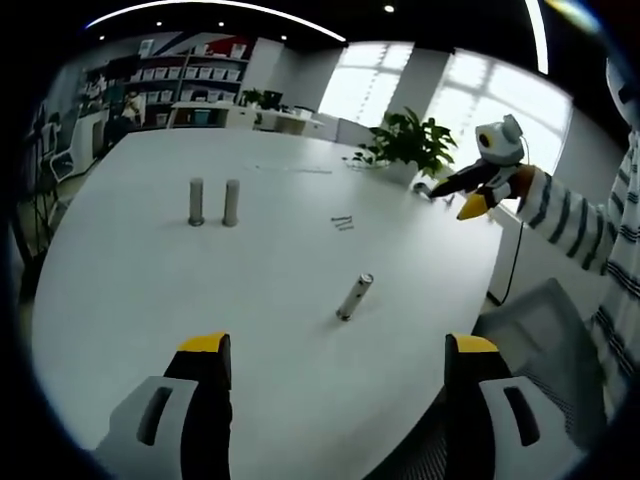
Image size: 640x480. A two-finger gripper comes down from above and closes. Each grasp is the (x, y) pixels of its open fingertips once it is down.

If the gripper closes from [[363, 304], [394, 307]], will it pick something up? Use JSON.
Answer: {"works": false, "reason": "finger_hits_object"}

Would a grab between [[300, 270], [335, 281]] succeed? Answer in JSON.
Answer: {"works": false, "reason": "misses"}

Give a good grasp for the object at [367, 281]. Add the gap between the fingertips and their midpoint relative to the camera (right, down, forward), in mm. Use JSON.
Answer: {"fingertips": [[331, 303], [374, 290]], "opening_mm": 58, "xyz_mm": [20, 53, 211]}

